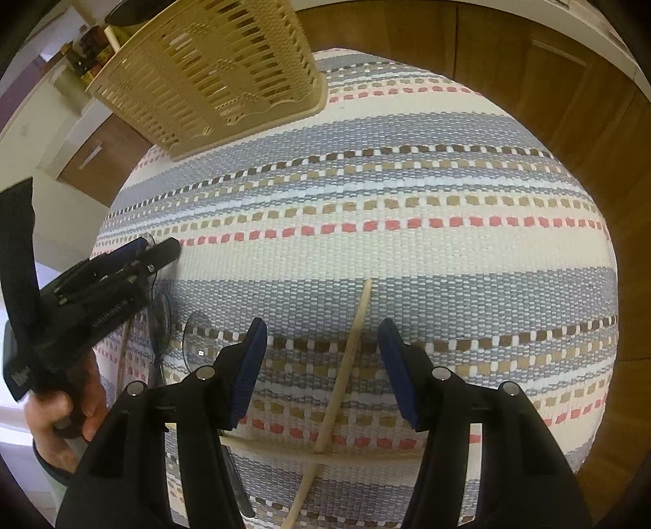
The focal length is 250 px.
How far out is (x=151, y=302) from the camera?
183 millimetres

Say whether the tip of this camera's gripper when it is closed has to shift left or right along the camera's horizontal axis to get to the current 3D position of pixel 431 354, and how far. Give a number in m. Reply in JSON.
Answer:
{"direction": "right", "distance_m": 0.055}

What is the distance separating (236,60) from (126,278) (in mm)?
161

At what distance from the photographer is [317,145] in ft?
0.568

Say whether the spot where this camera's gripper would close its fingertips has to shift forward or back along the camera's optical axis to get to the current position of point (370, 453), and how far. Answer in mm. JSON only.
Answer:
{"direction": "back", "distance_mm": 20}

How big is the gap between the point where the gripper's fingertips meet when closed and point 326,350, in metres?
0.011

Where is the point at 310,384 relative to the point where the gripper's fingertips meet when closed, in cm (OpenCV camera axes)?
(-0.9, 3.1, 0.1)

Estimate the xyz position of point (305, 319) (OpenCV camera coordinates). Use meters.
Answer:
(-0.011, 0.031, 0.141)

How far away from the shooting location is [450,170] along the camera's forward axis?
13.9 cm

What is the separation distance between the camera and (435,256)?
0.129 m

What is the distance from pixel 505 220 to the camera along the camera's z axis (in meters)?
0.121

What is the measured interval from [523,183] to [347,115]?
142mm

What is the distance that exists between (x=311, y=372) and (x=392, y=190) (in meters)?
0.119

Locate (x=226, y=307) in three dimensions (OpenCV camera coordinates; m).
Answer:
(-0.066, 0.029, 0.159)

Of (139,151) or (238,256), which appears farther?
(139,151)

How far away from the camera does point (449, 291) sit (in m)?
0.122

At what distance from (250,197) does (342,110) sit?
103 millimetres

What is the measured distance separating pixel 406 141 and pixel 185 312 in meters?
0.205

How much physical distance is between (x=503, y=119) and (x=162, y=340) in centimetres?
32.9

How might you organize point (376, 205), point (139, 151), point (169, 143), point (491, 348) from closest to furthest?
1. point (491, 348)
2. point (376, 205)
3. point (169, 143)
4. point (139, 151)

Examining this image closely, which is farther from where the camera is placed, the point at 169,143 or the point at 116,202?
the point at 116,202

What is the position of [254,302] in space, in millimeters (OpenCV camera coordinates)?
(-45, 24, 154)

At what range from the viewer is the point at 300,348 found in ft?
0.451

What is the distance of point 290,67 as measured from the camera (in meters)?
0.139

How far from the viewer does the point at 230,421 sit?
65 mm

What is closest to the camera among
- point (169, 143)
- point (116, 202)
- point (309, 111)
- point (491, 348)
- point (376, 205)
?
point (491, 348)

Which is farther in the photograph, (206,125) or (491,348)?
(206,125)
